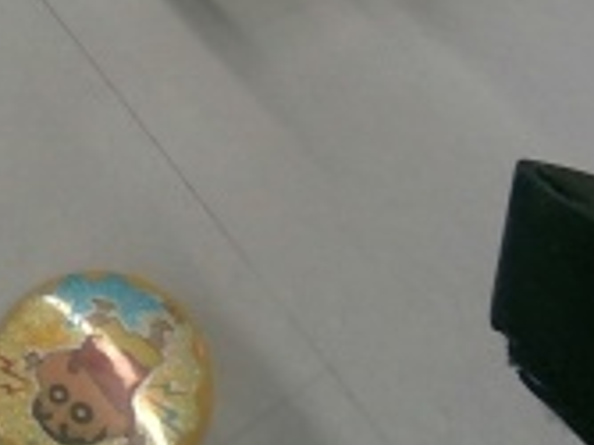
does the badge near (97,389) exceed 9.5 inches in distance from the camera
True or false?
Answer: false
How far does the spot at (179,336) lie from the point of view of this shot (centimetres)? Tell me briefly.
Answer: The distance from the camera to the spot at (179,336) is 15.3 centimetres.
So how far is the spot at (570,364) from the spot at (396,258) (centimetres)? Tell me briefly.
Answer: The spot at (570,364) and the spot at (396,258) are 8.3 centimetres apart.
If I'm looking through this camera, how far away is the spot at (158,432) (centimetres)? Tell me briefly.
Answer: Seen from the camera, the spot at (158,432) lies at a depth of 14.4 centimetres.
